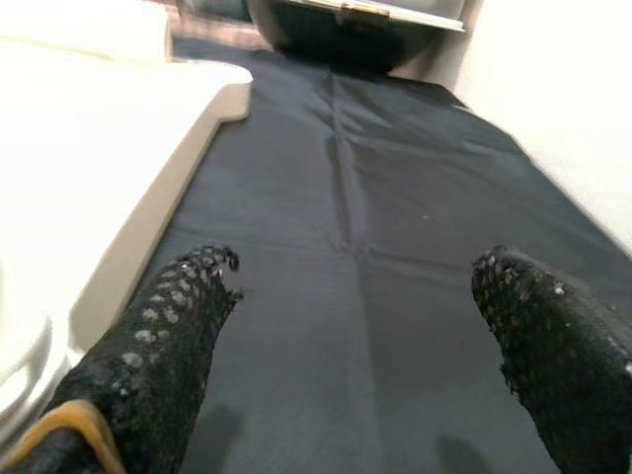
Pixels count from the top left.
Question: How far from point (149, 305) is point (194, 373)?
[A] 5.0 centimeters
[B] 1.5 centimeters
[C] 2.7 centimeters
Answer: B

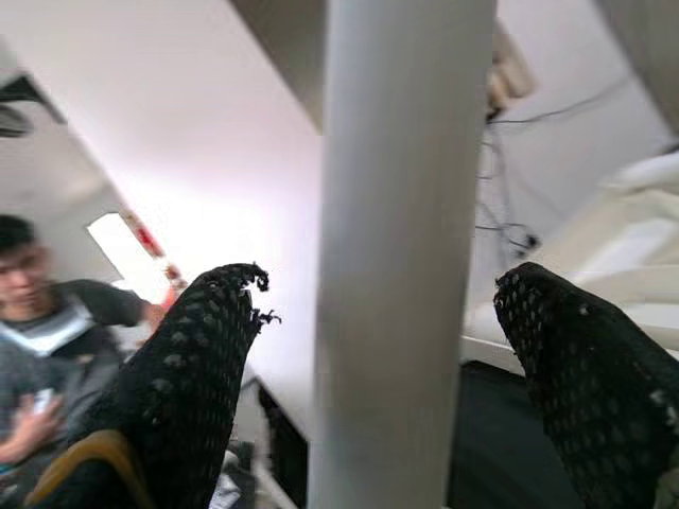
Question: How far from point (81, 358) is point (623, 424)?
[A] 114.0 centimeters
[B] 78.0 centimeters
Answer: A

